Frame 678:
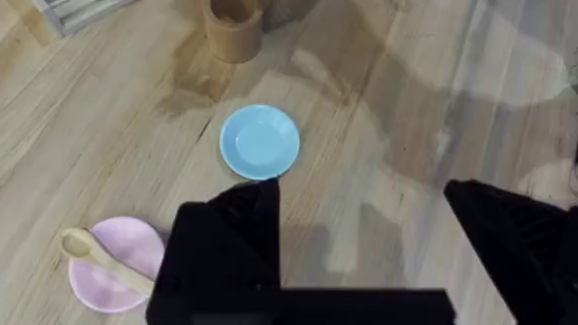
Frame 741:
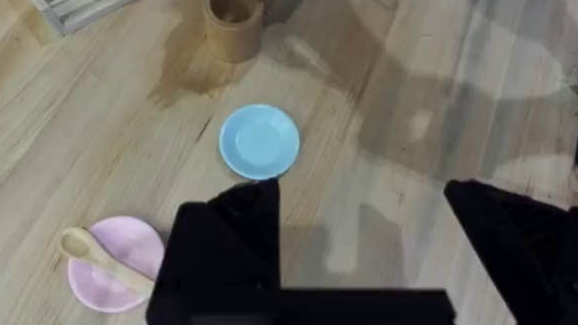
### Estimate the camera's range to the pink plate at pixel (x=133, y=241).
12.6 inches

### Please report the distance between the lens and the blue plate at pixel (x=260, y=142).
14.5 inches

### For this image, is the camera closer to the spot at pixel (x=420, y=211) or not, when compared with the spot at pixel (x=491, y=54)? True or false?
true

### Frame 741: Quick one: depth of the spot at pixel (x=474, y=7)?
18.2 inches

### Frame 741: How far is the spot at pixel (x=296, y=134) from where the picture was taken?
14.4 inches

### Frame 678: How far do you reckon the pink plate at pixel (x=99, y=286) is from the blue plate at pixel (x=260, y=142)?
7.6 inches

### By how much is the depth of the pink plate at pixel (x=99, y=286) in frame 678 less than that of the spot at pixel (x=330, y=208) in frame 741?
2.2 inches

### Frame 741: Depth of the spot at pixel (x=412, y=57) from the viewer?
16.8 inches

